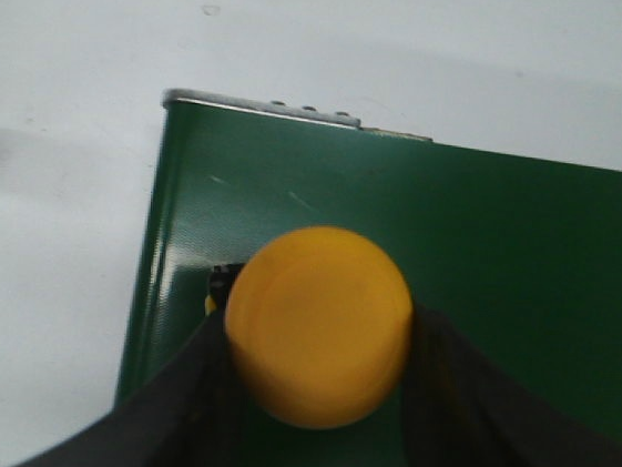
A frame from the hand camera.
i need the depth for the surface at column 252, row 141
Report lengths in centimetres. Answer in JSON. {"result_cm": 21.8}
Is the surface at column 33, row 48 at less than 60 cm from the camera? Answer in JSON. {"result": true}
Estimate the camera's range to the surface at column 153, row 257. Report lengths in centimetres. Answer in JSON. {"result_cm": 21.0}
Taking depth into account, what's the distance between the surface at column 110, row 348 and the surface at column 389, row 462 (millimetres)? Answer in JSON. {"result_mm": 142}
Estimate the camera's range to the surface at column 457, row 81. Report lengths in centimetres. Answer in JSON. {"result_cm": 31.1}
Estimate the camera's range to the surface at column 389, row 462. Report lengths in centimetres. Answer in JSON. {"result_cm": 21.4}
